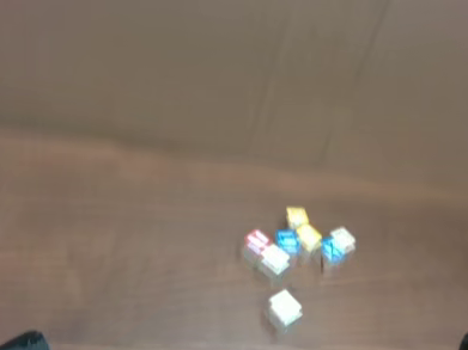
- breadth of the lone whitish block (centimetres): 4.1
